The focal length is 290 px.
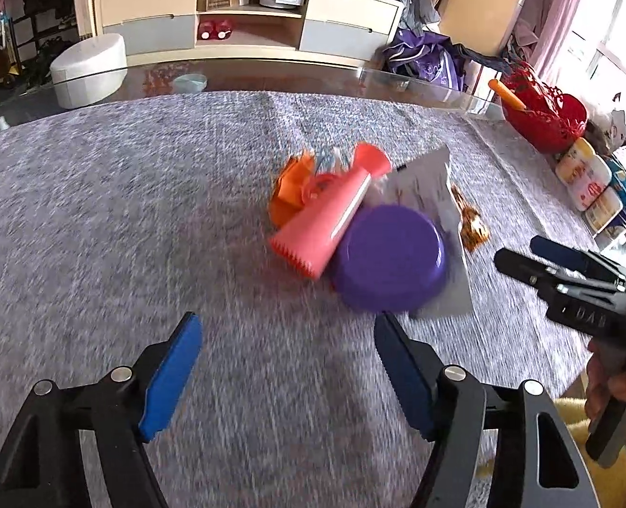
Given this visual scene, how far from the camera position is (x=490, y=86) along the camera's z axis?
38.6cm

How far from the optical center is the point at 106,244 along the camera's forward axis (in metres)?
0.163

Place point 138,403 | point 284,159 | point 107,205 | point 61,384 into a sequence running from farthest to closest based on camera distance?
point 284,159, point 107,205, point 61,384, point 138,403

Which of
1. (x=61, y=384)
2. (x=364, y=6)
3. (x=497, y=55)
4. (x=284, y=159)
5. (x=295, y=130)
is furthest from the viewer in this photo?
(x=497, y=55)

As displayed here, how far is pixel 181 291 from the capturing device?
0.530 ft

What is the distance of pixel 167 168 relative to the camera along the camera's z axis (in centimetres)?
21.0

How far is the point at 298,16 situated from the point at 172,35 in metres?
0.598

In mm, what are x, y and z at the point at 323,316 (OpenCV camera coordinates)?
(6, 37, 174)

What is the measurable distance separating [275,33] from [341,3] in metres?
0.413

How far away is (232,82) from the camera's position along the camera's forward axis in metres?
0.326

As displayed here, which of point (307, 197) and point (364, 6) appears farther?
point (364, 6)

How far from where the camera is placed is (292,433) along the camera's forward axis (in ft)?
0.437

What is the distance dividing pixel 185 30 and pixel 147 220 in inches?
52.32

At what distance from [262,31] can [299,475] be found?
1719 millimetres

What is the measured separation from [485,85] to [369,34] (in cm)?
75.1

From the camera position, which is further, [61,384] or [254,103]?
[254,103]

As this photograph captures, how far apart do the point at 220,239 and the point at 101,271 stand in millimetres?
84

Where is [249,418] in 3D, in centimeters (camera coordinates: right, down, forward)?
(-3.1, 8.6, 13.3)

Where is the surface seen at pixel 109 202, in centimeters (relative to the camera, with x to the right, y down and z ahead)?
(-15.2, -3.7, 18.0)

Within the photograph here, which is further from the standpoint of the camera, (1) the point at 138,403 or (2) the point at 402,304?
(2) the point at 402,304

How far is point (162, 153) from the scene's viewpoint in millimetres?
218

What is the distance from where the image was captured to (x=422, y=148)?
30.4cm

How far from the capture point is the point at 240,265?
0.180 m
